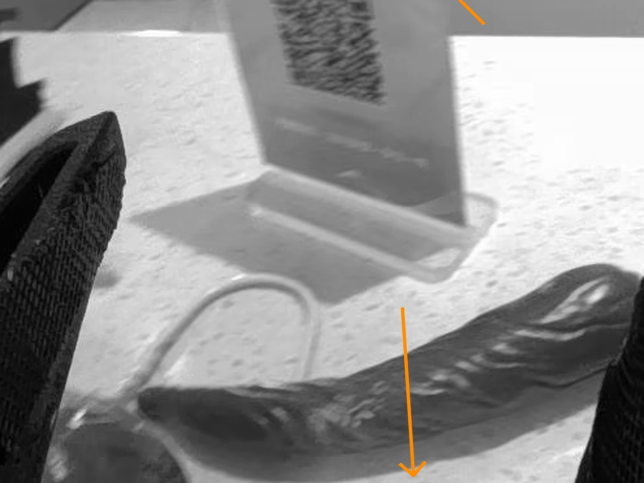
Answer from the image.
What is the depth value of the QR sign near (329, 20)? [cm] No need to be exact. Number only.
29
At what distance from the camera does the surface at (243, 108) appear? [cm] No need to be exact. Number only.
43
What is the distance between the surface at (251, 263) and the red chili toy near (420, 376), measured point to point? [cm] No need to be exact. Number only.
11
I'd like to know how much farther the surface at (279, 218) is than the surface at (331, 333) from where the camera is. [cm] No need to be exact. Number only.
5
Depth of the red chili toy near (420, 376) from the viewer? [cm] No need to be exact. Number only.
25
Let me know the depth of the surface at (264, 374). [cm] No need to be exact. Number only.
29
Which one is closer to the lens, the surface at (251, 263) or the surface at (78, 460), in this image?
surface at (78, 460)
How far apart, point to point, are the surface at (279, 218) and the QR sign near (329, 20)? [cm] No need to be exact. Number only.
9
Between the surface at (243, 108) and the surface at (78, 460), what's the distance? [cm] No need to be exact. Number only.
27
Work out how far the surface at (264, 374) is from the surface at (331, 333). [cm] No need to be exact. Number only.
3
